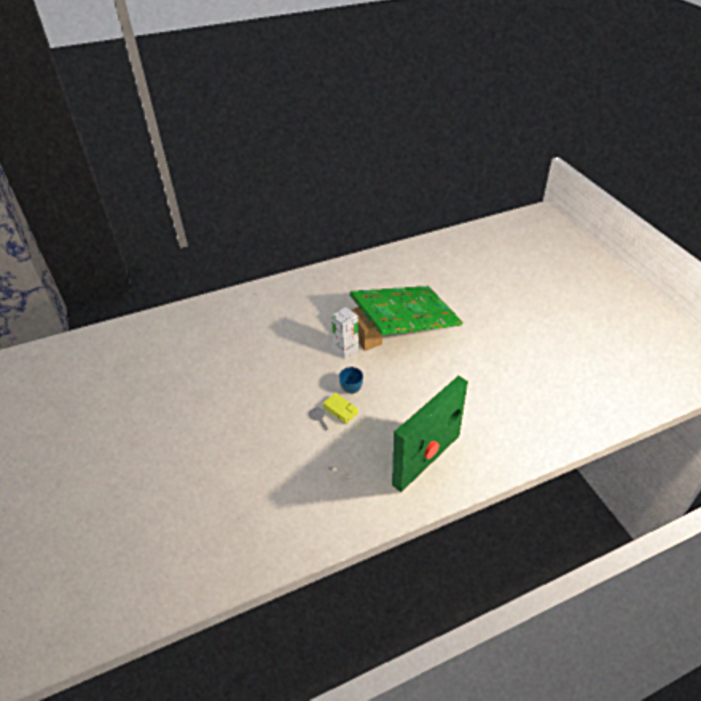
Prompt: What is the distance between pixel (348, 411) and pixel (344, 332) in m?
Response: 0.158

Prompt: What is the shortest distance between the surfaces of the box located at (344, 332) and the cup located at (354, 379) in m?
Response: 0.051

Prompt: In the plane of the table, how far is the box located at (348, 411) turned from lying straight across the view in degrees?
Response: 43

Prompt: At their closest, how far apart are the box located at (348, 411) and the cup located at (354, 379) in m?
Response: 0.016

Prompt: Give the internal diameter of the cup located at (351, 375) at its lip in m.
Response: 0.044

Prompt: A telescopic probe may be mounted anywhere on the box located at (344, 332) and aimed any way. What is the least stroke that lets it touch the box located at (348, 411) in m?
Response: 0.099

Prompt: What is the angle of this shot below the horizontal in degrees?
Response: 46

